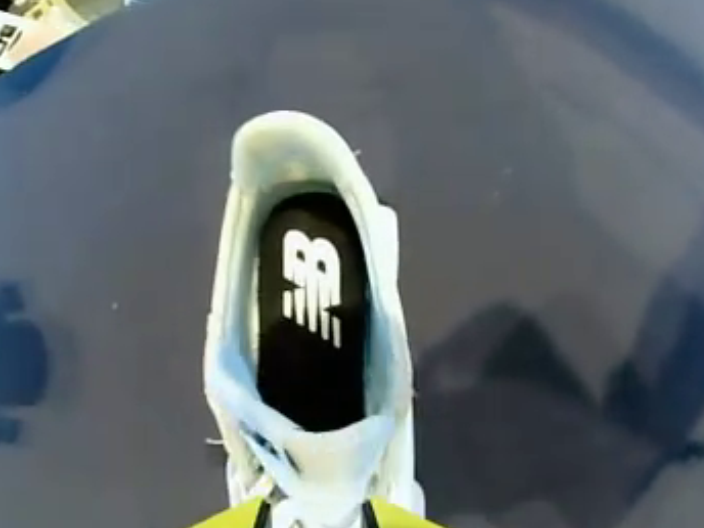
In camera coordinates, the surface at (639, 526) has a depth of 21.5 cm.
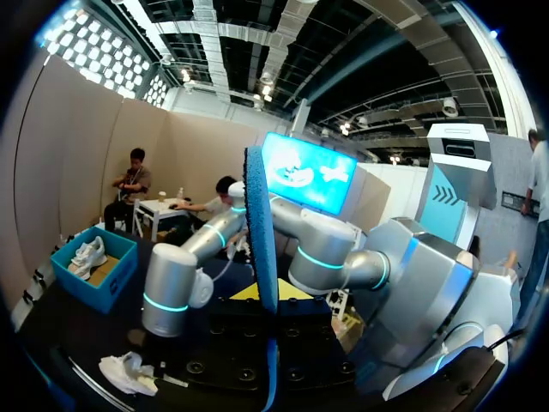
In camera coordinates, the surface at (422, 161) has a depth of 521.6 cm.
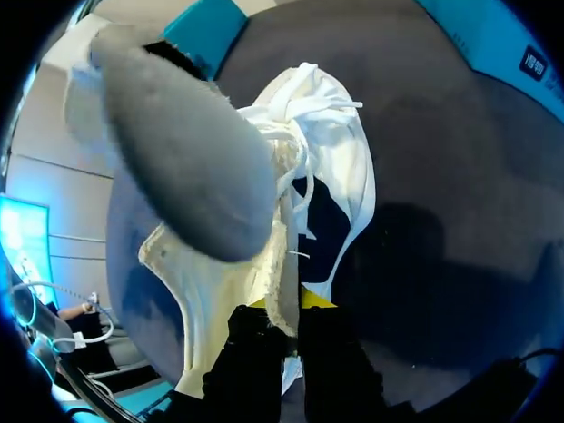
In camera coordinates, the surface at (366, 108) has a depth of 15.3 cm.
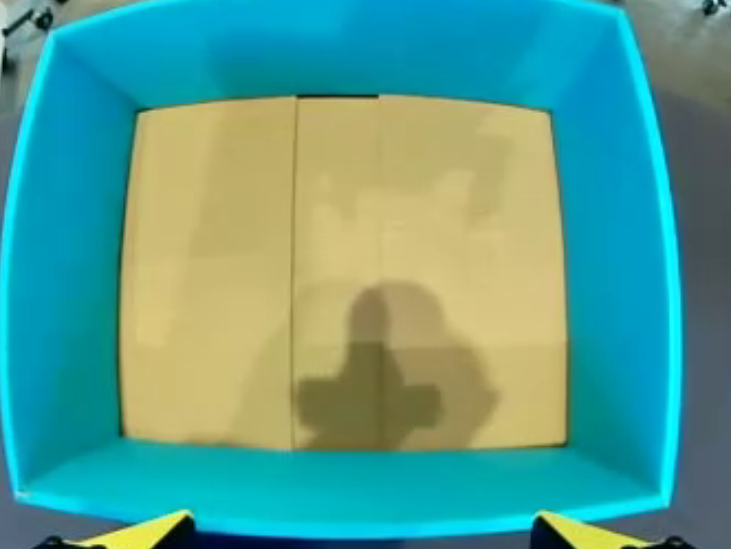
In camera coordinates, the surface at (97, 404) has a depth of 29.4 cm.
